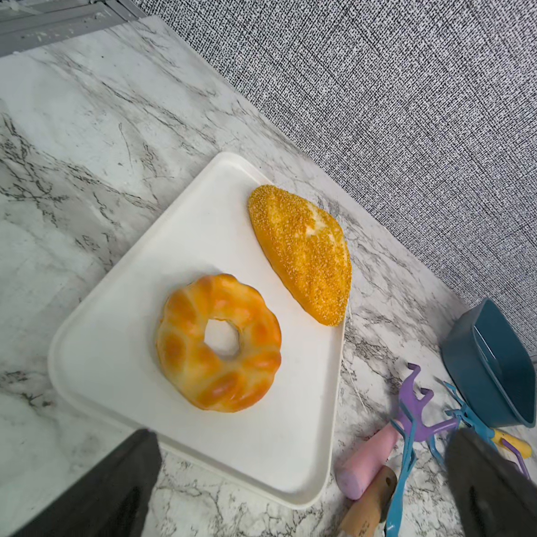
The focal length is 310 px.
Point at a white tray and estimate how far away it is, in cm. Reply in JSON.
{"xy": [265, 445], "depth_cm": 23.8}
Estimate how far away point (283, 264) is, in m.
0.319
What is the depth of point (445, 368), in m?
0.485
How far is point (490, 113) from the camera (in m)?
0.497
